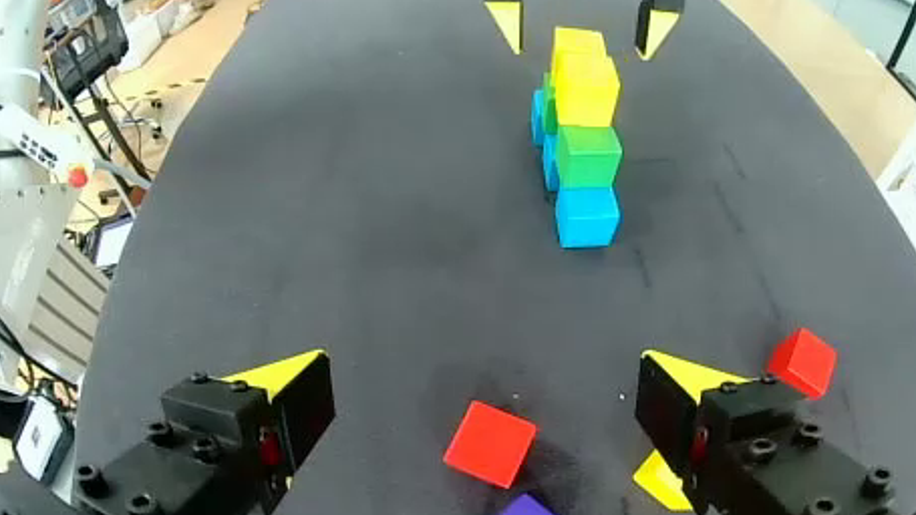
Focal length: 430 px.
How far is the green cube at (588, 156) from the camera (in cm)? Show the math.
True size: about 3.4 cm
Edge pixels: (588, 127), (588, 188)
Size in pixels = 188 - 127 = 61 px
Distance = focal length * true size / size in pixels = 430 * 3.4 / 61 = 24.0 cm
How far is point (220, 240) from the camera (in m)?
0.251
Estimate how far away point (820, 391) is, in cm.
16.2
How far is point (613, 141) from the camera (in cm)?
22.8
